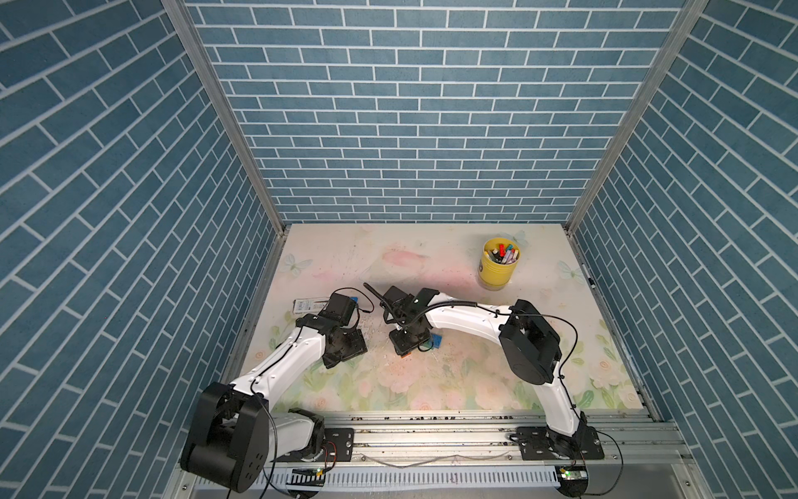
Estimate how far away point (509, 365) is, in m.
0.559
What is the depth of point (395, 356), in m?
0.897
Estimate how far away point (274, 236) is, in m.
1.257
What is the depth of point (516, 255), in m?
0.962
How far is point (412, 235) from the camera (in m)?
1.213
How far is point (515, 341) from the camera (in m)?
0.509
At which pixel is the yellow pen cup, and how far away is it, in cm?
(500, 256), 100.0 cm
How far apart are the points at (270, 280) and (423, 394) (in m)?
0.654
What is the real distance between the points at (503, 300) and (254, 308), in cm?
85.7
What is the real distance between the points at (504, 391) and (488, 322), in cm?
39.6
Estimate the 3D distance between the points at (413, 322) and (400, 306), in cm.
8.7
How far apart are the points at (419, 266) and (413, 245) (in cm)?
10.7
